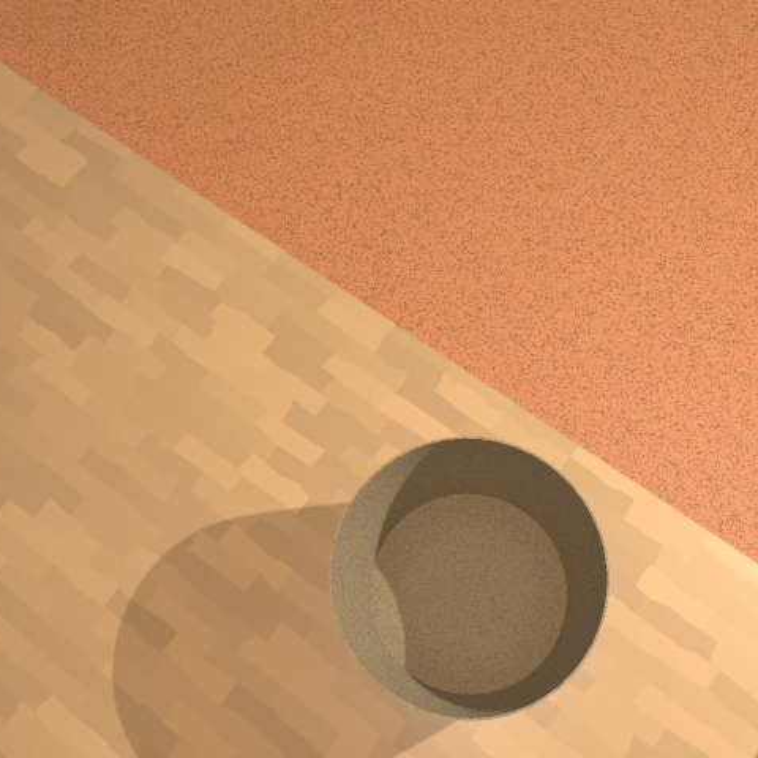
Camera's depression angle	71°
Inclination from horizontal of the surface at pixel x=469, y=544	0°
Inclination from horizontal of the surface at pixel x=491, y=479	82°
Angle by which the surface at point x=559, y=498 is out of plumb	5°
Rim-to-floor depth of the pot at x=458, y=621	12.8 centimetres
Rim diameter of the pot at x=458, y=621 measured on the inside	19.0 centimetres
